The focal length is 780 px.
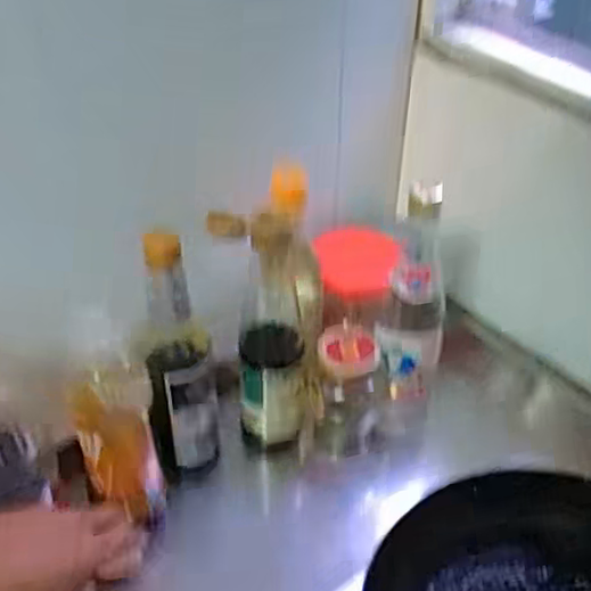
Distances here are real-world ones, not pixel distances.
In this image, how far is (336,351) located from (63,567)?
0.33 meters

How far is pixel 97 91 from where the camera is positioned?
2.045ft

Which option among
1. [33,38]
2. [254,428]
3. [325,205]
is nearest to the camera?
[33,38]

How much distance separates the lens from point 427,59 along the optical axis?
30.71 inches

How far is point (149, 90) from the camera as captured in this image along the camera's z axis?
24.72 inches

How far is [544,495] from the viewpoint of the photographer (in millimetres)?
560

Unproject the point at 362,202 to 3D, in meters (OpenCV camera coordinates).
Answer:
(0.072, -0.098, 0.834)

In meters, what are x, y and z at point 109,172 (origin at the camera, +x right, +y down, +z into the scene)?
(-0.173, -0.113, 0.740)

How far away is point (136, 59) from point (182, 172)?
0.17 m

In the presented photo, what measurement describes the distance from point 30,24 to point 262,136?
0.764 ft

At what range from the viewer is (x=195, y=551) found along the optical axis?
0.70 m

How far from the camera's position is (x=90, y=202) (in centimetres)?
76.7

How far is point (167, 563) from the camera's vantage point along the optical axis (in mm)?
686

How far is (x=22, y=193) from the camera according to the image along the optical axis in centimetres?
75.1

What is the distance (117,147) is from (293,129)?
0.16 meters

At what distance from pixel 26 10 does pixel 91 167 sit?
0.723ft

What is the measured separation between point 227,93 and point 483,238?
0.31 metres

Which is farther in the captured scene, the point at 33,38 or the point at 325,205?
the point at 325,205

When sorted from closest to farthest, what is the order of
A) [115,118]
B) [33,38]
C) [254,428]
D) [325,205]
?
1. [33,38]
2. [115,118]
3. [254,428]
4. [325,205]

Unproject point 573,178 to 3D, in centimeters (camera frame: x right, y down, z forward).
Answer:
(24.7, -10.3, 69.5)

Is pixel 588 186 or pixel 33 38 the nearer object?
pixel 33 38

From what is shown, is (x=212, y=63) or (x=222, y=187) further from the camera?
(x=222, y=187)

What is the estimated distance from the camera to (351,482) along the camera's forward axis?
2.523 ft
